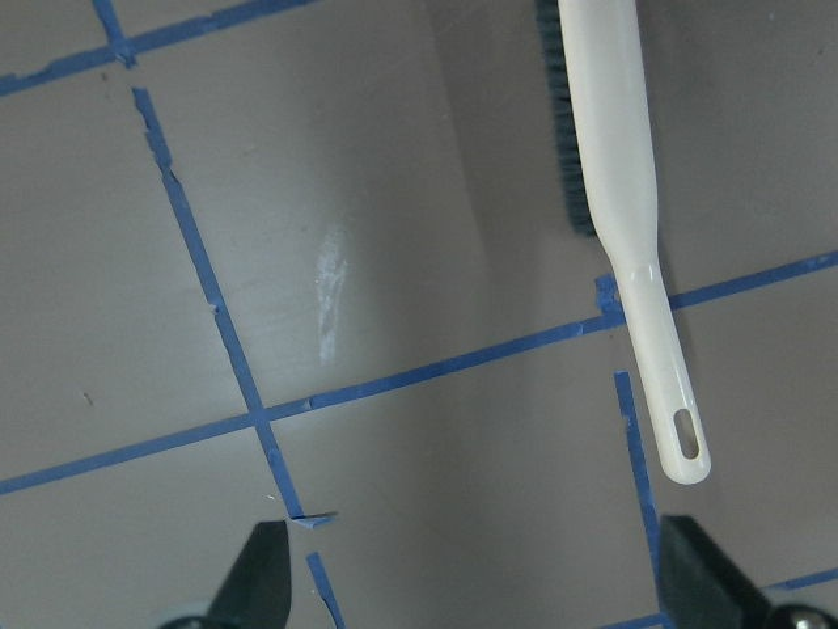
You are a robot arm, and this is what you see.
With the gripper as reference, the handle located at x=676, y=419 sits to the right.
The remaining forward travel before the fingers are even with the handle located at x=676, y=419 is 7 inches.
